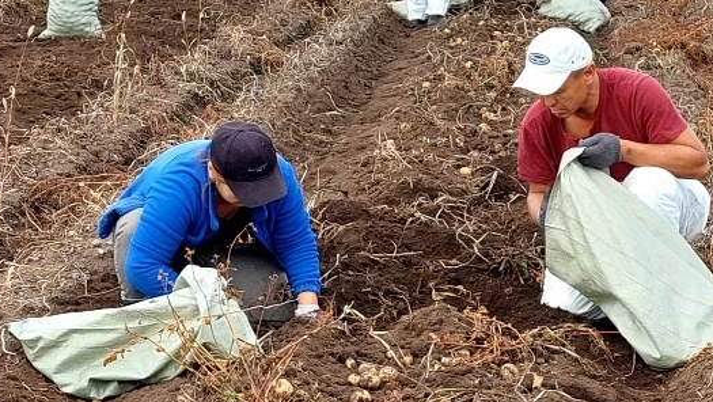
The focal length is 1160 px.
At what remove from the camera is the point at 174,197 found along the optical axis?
362 cm

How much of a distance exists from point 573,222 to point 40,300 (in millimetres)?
1941

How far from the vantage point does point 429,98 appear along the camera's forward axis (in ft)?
22.7

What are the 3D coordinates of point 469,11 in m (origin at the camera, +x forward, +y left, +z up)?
(9.81, -0.96, 1.62)

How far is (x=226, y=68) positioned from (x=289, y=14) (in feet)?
6.43

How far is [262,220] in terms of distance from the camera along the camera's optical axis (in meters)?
3.82

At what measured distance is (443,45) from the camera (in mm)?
8554

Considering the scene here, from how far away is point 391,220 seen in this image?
494cm

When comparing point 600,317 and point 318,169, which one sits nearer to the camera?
point 600,317

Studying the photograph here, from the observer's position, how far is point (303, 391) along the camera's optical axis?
130 inches

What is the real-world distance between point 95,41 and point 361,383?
5704 millimetres

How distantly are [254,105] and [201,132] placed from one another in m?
0.46

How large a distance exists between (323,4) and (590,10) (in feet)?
7.86

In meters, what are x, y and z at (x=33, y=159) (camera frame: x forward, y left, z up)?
(6.09, 1.64, 0.21)

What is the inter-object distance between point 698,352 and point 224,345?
1489 millimetres

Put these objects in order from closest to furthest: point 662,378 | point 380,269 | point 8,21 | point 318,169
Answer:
point 662,378 < point 380,269 < point 318,169 < point 8,21

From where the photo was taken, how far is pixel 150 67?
767cm

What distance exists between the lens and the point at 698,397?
11.4ft

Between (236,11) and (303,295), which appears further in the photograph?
(236,11)

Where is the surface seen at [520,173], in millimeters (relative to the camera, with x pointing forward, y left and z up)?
(4126, -590, 100)

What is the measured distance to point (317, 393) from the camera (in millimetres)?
3350

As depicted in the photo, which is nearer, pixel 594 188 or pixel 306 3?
pixel 594 188

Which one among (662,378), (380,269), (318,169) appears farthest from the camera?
(318,169)
